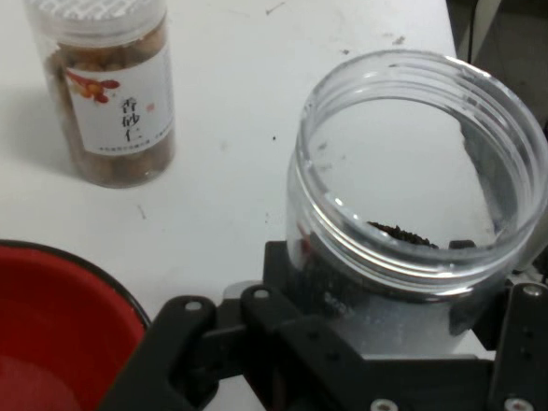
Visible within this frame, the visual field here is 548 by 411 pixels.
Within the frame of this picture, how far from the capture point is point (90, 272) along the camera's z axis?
0.236m

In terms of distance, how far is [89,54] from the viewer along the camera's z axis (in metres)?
0.254

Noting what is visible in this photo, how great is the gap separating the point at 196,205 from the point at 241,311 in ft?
0.638

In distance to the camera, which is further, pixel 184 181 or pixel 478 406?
pixel 184 181

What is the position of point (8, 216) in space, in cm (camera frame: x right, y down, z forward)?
(-14.7, 0.6, 31.7)

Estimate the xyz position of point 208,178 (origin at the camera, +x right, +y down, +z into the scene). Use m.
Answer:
(-0.040, -0.016, 0.344)

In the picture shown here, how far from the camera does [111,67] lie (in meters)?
0.261

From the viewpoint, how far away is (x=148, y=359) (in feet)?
0.382

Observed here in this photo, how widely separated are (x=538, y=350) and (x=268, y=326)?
0.055 metres

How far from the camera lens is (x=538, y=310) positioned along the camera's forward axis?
12.9 centimetres

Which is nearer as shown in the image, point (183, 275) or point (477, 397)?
point (477, 397)

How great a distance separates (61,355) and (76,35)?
14.1 cm

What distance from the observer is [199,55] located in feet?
1.340

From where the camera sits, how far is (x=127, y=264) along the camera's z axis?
0.306 m

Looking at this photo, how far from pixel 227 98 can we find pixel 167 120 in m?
0.079

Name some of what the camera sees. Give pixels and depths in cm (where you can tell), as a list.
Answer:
- jar (421, 167)
- bowl (37, 334): 25.3 cm

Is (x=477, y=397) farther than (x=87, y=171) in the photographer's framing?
No

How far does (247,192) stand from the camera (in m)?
0.341
